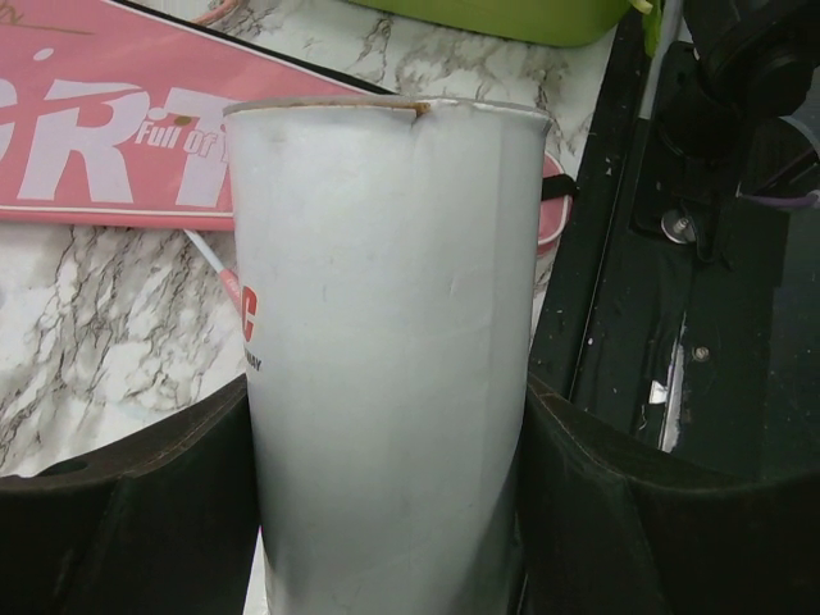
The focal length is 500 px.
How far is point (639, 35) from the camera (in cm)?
45.2
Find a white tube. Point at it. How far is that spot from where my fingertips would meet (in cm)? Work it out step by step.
Where the fingertips would meet: pixel (391, 377), depth ≈ 14.9 cm
White tube: pixel (386, 333), depth ≈ 8.4 cm
Ahead = object depth - fingertip depth = 8.4 - 14.9 = -6.5 cm
Right of the fingertips ≈ 0.2 cm
Down from the fingertips ≈ -1.5 cm
Straight-line distance = √(ahead² + right² + down²) = √((-6.5)² + 0.2² + (-1.5)²) = 6.7 cm
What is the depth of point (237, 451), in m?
0.113
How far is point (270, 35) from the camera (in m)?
0.447
